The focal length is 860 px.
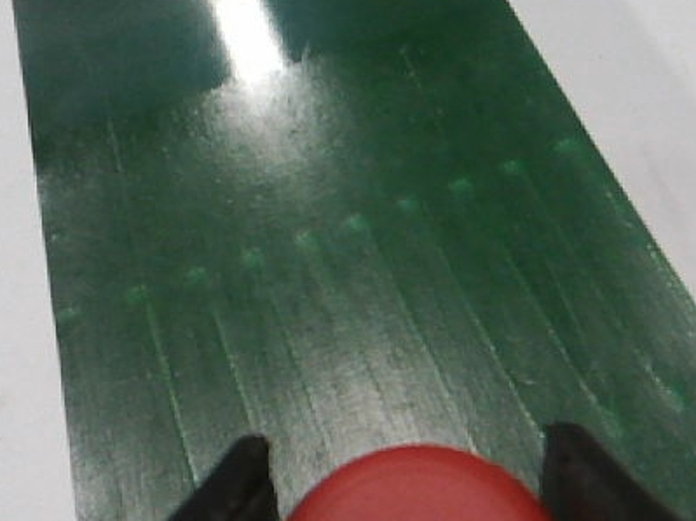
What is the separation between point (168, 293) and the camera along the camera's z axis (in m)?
0.22

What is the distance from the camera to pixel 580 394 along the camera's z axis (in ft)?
0.62

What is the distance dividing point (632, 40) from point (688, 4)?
0.102ft

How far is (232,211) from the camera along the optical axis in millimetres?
231

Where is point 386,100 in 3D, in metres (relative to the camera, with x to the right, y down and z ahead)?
(0.011, -0.046, 0.245)

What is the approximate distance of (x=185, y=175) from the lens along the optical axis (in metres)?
0.24

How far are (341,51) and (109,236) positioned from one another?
0.09 meters

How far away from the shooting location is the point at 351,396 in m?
0.20

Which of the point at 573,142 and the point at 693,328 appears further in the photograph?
the point at 573,142

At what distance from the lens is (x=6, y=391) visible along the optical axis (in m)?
0.29

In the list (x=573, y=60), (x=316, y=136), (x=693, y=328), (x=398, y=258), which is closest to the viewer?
(x=693, y=328)

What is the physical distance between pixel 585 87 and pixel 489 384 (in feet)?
0.57

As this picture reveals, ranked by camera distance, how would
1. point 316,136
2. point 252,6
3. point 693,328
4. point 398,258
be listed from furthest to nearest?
point 252,6, point 316,136, point 398,258, point 693,328

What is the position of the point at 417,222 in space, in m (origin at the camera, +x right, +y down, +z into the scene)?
(0.018, -0.010, 0.220)

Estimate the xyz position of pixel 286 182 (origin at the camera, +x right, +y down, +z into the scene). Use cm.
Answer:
(-1.6, -2.1, 23.4)

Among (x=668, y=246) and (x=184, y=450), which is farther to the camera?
(x=668, y=246)

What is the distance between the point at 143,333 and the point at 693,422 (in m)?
0.13

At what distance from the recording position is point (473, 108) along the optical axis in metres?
0.24

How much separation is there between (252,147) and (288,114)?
0.01 metres

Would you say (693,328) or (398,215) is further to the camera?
(398,215)

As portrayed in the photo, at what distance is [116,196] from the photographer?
0.784 feet

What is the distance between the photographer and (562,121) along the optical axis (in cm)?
23.1
